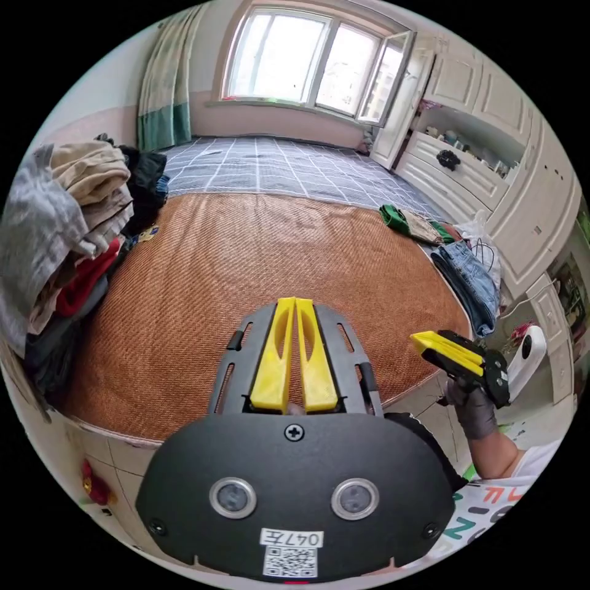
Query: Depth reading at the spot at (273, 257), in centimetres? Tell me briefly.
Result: About 63.4 cm.
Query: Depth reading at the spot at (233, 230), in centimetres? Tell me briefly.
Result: About 67.1 cm.
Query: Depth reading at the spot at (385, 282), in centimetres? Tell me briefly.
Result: About 69.7 cm.
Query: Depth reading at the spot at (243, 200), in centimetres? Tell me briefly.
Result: About 83.0 cm.
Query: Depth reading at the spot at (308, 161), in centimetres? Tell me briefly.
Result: About 163.7 cm.
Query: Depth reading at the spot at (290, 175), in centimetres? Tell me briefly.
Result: About 121.8 cm.
